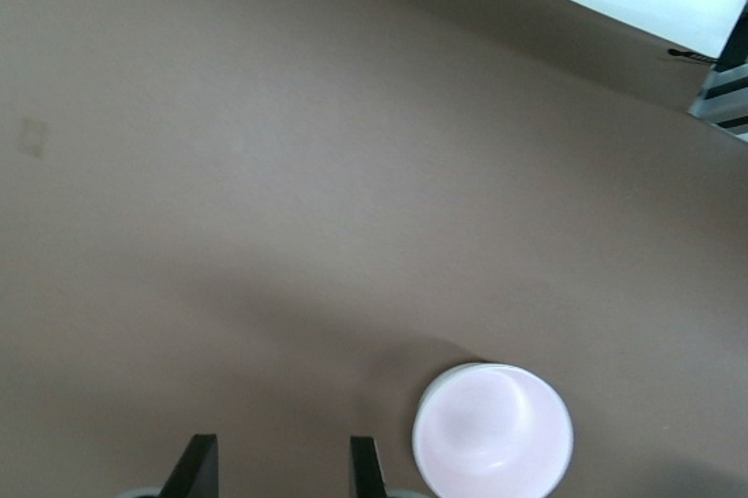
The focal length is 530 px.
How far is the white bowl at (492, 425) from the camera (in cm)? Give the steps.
Physical size ≈ 12.6 cm
Edge pixels: (414, 438), (572, 438)
Apparent size = 572 − 414 = 158 px
Distance from the camera = focal length × physical size / apparent size = 530 × 12.6 / 158 = 42.3 cm
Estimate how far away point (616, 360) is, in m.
0.447
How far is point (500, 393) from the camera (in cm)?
43.6
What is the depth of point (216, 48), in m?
0.429
